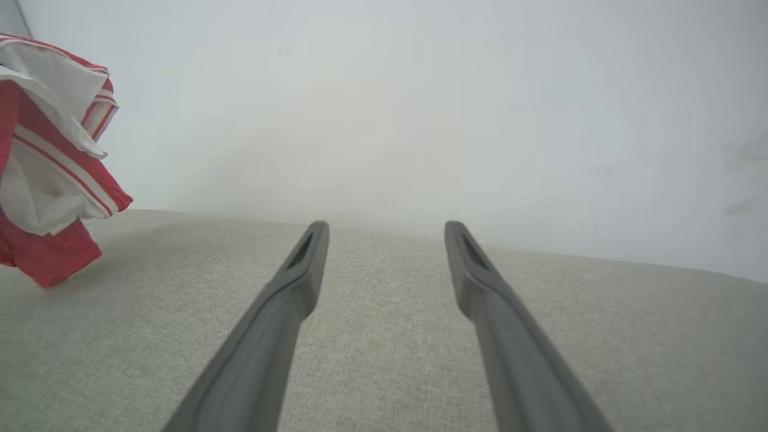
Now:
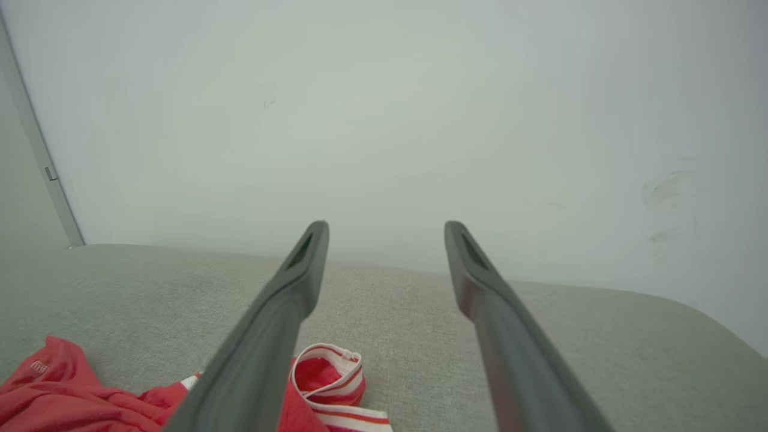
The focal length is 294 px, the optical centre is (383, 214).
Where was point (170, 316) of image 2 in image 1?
[177, 286]
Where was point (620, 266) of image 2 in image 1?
[686, 242]
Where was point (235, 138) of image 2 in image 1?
[249, 93]
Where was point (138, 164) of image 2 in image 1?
[151, 125]
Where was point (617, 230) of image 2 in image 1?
[689, 199]
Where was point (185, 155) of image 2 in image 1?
[198, 114]
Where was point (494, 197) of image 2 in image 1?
[543, 159]
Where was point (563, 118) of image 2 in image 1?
[636, 61]
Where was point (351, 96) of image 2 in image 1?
[378, 39]
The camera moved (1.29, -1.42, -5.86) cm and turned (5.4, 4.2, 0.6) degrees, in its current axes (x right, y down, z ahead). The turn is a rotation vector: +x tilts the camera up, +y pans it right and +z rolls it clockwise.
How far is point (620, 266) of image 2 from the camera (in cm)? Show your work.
Match in image 1: (686, 242)
Lens distortion: too large to triangulate
Estimated depth ≈ 55.7 cm
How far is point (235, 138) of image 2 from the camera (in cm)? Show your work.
Match in image 1: (249, 93)
Lens distortion: small
Corrected for the turn = (249, 93) rotated by (-5.4, -4.2, -0.6) degrees = (226, 122)
Shift in y = 122 - 138 = -16 px
Pixels from centre = 122 - 214 = -92 px
Depth = (focal length · move down - pixels from centre · move ahead) / shift = (294 · (-1.42) - (-92) · (-5.86)) / (-16) = (-417.48 - 539.12) / (-16) = -956.6 / (-16) = 59.8 cm
